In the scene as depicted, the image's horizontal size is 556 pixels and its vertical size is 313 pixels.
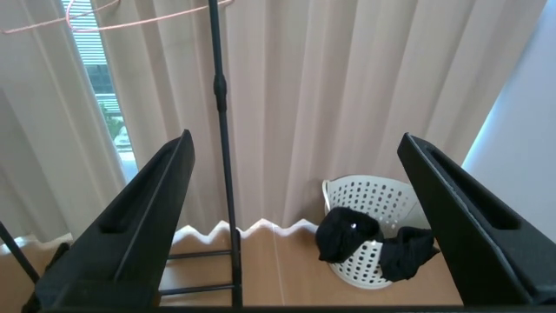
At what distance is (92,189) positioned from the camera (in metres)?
1.140

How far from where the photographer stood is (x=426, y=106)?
105.8 cm

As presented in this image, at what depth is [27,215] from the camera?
1.161 metres

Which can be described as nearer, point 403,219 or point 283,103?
point 283,103

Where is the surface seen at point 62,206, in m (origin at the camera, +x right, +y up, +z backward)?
(-0.840, -0.190, -1.094)

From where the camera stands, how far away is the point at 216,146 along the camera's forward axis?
110.5 centimetres

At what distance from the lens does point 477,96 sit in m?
1.058

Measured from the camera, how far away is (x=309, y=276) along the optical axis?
119.2cm

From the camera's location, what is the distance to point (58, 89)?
903mm

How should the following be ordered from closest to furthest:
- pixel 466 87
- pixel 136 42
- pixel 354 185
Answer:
pixel 136 42 → pixel 466 87 → pixel 354 185

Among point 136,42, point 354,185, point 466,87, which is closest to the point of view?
point 136,42

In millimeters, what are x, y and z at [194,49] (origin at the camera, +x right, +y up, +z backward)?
(-253, 332, -867)

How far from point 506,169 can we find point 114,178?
1472 mm

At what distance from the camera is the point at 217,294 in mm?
1110

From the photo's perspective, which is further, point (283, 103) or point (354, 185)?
point (354, 185)

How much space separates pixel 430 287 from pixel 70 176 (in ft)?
4.925

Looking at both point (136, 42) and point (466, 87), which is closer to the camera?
point (136, 42)

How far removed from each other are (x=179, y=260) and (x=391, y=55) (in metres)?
1.160

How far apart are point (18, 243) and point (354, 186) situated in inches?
60.46

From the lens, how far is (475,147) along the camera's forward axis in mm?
1178

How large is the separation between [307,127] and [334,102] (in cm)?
13.9

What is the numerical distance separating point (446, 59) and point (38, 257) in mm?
1811

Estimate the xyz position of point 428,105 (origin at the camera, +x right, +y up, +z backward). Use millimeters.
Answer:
(572, 196, -1056)
